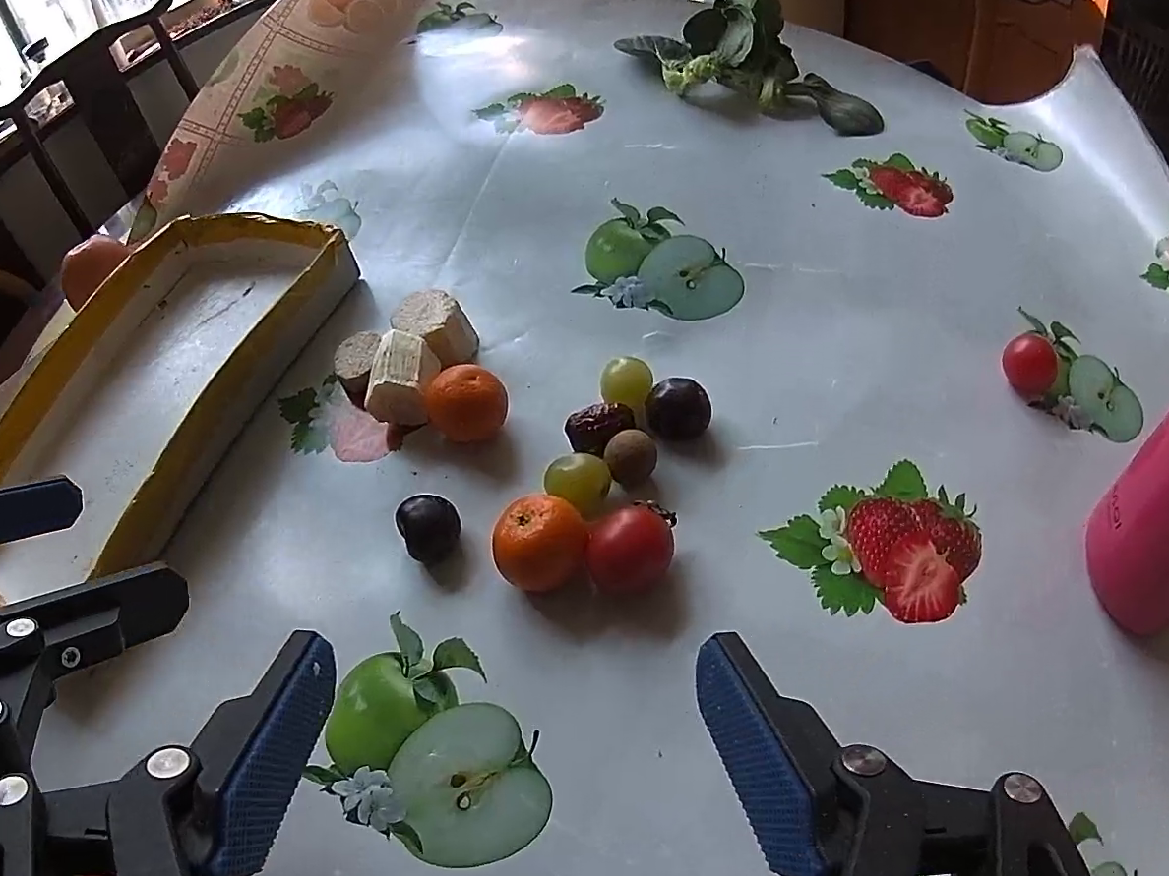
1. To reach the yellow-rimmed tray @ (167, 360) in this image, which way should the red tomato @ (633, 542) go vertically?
Up.
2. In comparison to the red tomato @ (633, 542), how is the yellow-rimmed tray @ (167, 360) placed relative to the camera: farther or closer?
Farther.
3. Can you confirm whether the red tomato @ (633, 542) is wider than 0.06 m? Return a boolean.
False
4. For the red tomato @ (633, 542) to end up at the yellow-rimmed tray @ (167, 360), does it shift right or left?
Left.
